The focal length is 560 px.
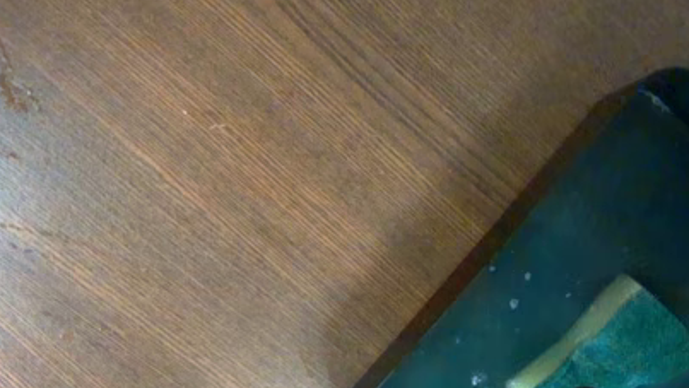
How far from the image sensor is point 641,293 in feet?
1.015

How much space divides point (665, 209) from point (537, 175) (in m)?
0.076

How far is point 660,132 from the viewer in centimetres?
32.7

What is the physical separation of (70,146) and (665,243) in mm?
339

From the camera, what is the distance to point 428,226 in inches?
12.56

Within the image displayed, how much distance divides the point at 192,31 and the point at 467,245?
19.3 cm

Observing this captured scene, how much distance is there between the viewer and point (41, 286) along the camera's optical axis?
29.5 cm

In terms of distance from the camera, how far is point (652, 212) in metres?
0.330

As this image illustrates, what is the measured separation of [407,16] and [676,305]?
227 millimetres

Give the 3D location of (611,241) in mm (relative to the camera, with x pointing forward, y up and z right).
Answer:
(329, -28, 151)

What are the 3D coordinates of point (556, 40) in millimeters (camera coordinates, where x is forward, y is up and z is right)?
(321, 84, 115)

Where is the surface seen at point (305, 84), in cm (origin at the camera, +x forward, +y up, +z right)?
(30.6, 5.9, -2.2)

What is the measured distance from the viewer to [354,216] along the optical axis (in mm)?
314

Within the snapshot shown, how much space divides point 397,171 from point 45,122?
0.195 m

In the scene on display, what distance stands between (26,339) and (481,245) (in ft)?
0.869

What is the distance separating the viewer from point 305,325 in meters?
0.315

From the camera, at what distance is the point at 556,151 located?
0.325 meters

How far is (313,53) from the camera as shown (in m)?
0.305

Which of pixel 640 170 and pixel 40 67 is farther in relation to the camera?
pixel 640 170
